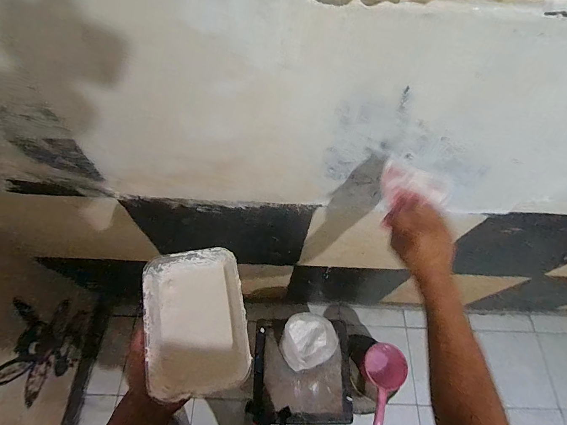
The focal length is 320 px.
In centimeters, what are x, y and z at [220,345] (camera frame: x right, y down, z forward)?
(-8.2, 17.4, 42.5)

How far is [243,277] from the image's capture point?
1.086 m

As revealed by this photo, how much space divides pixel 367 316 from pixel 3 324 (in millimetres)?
1240

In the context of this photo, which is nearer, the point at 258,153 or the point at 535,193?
the point at 258,153

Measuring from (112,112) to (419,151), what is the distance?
1.523 feet

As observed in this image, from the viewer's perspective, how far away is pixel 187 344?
0.419m

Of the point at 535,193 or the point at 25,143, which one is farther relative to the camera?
the point at 535,193

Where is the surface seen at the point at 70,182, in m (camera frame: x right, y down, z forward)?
(-0.407, -0.057, 0.620)

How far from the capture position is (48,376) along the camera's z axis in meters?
1.017

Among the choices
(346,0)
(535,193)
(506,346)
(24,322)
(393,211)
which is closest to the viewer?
(346,0)

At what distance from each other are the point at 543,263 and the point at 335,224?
697 millimetres

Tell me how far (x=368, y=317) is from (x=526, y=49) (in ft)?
4.008

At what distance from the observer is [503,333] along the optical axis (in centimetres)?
149.2

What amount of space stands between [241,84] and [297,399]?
0.905 m

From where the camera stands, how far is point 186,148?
0.532m

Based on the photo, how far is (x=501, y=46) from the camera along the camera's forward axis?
360 mm

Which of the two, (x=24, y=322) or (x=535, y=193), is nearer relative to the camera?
(x=535, y=193)

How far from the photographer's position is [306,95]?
1.343ft

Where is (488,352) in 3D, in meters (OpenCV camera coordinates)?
(0.955, 0.653, 1.513)

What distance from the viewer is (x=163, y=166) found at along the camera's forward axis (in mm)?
575

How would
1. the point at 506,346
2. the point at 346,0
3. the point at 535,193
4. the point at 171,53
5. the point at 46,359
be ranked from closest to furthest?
the point at 346,0, the point at 171,53, the point at 535,193, the point at 46,359, the point at 506,346

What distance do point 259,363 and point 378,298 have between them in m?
0.630

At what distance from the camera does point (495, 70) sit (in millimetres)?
384
